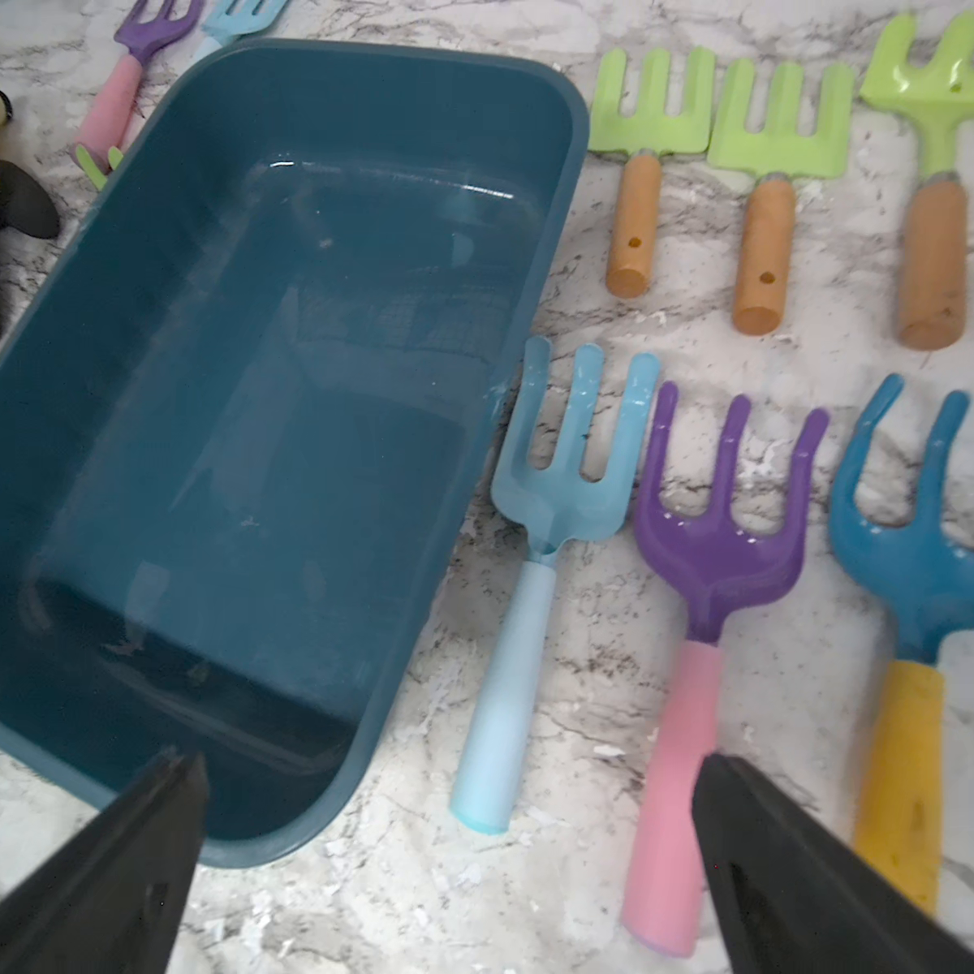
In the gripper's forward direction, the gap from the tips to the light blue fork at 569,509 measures 164 mm.
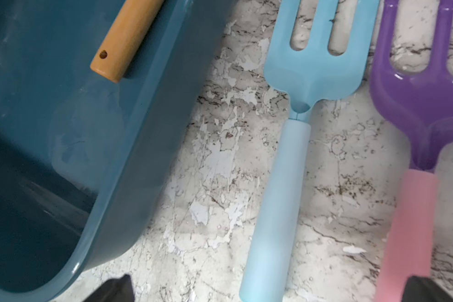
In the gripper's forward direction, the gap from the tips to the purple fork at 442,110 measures 93 mm.
